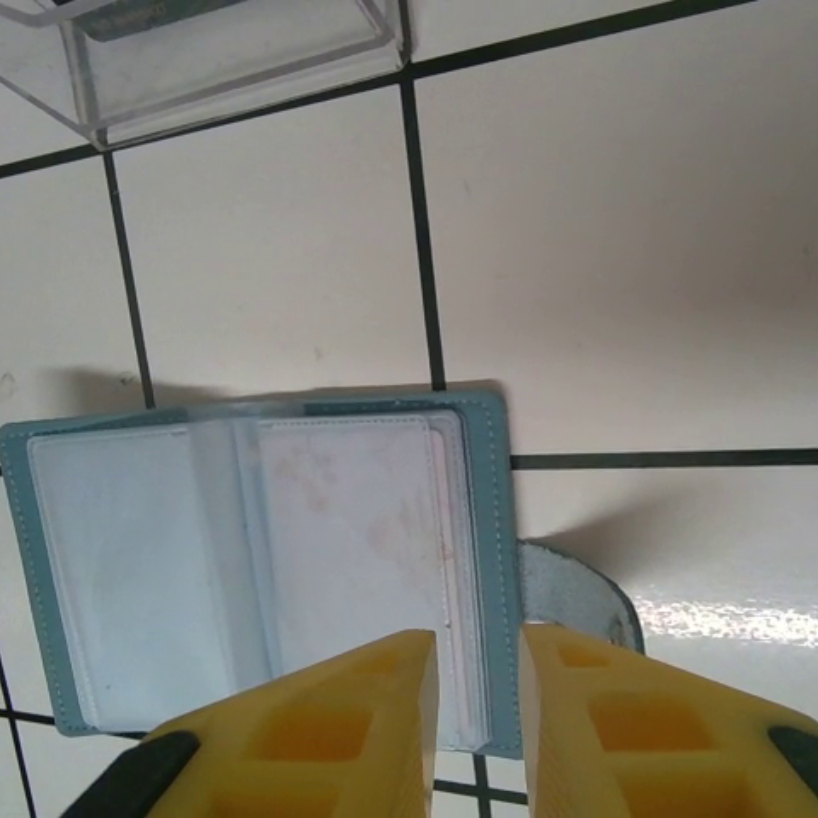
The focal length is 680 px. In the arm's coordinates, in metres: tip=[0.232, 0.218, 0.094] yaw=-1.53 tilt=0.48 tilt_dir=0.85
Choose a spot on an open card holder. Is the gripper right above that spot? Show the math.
Open card holder: at (259, 563)
Where the gripper would land: (590, 506)
Gap right in the picture ≈ -0.095 m
Gap up in the picture ≈ -0.021 m
Picture right, in the arm's axes = (cos(yaw), sin(yaw)) = (cos(-1.53), sin(-1.53)) = (0.041, -0.999)
Picture up, in the arm's axes = (-sin(yaw), cos(yaw)) = (0.999, 0.041)
Move = gap right × picture right + gap up × picture up = -0.095 × (0.041, -0.999) + (-0.021) × (0.999, 0.041) = (-0.025, 0.094) m
Target = tip + move = (0.232, 0.218) + (-0.025, 0.094) = (0.207, 0.312) m
Distance to move = √((-0.025)² + 0.094²) = 0.097 m
Lined up (within 0.02 m)? 0.097 ≥ 0.02, so no
